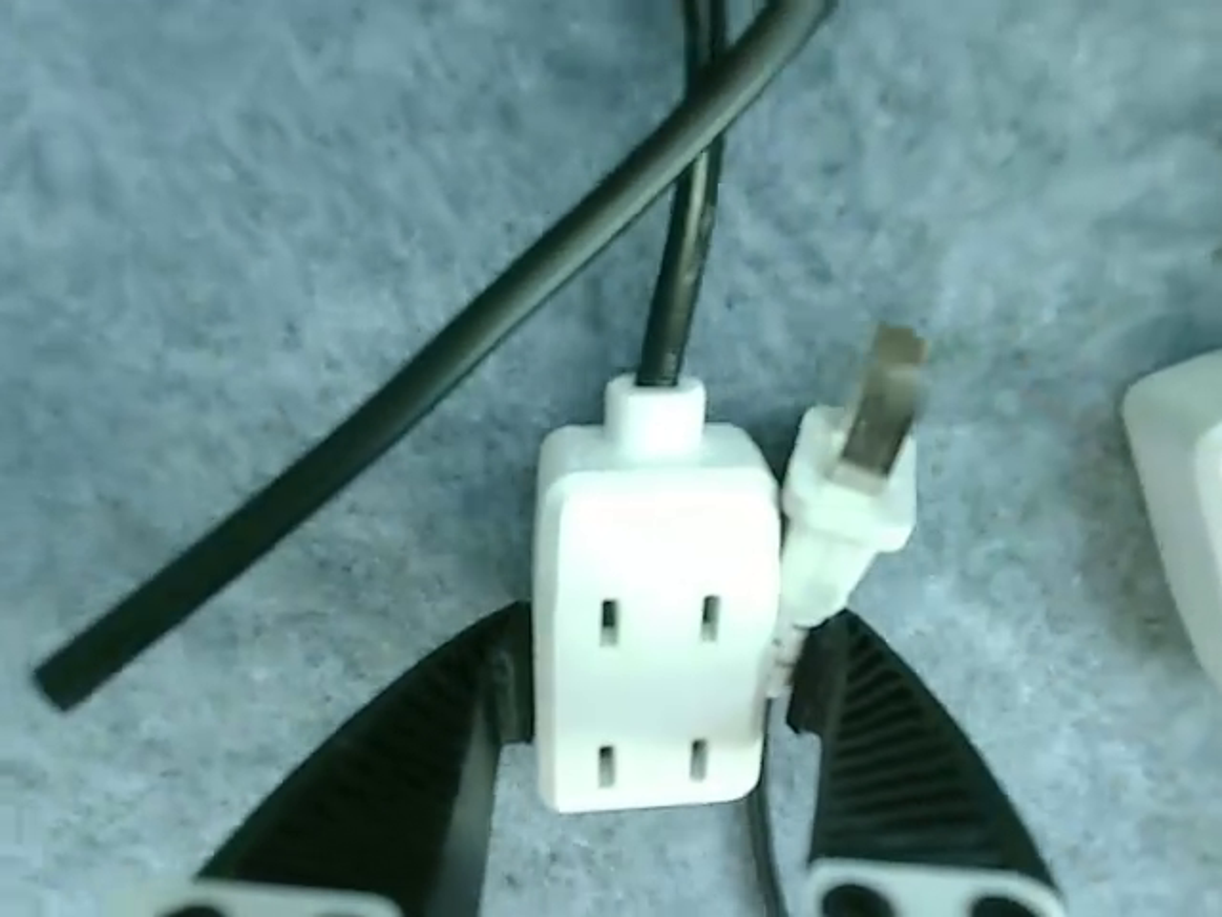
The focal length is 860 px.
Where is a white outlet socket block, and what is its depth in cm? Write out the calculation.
Position in the image: (655, 514)
Edges: (535, 592), (778, 599)
Span in pixels = √((778 - 535)² + (599 - 592)²) = 243 px
Actual span ≈ 2.9 cm
Depth = focal length · actual span / span in pixels = 860 · 2.9 / 243 = 10.3 cm
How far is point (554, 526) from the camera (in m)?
0.099
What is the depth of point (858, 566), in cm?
10.1
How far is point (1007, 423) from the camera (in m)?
0.111
